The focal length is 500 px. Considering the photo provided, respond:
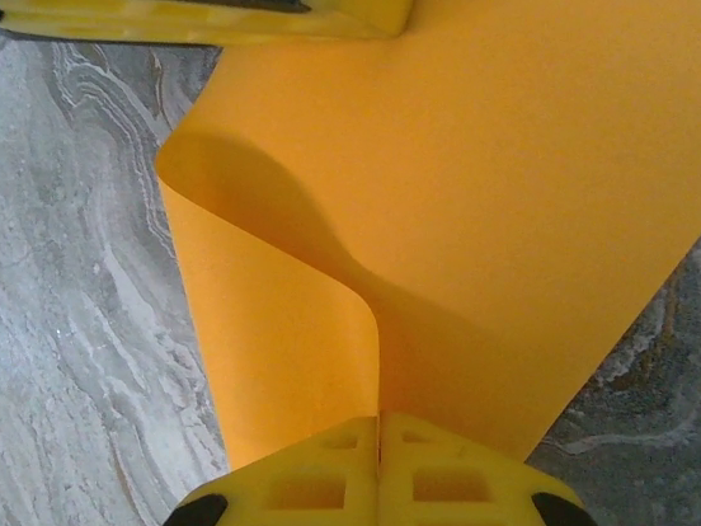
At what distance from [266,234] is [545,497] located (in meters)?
0.072

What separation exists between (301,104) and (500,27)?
4.1cm

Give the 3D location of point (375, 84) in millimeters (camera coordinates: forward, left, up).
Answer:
(93, -5, 34)

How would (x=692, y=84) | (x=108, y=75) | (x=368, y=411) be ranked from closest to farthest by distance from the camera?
1. (x=692, y=84)
2. (x=368, y=411)
3. (x=108, y=75)

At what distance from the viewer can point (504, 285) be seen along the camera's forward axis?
0.087 meters

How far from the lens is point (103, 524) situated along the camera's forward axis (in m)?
0.145

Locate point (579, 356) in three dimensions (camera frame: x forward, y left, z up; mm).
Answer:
(84, -39, -16)

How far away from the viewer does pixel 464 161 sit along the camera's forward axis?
8.8 cm

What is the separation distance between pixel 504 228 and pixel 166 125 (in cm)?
8.4

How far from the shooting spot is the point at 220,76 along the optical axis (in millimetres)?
109

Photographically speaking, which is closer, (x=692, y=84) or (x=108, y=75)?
(x=692, y=84)

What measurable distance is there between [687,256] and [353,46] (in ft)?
0.228

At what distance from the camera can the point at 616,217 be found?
78mm

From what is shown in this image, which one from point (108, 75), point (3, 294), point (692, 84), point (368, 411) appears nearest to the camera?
point (692, 84)

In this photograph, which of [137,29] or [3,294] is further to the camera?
[3,294]

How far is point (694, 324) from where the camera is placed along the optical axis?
0.250 ft

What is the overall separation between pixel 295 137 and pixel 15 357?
119 millimetres

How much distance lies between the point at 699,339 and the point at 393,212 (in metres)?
0.055

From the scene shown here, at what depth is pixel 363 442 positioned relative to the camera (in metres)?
0.079

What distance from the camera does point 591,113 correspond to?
0.256 feet

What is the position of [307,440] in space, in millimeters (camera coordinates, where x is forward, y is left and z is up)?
(81, 7, -28)

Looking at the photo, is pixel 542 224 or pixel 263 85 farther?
pixel 263 85

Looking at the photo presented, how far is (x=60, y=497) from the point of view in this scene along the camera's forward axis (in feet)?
0.501
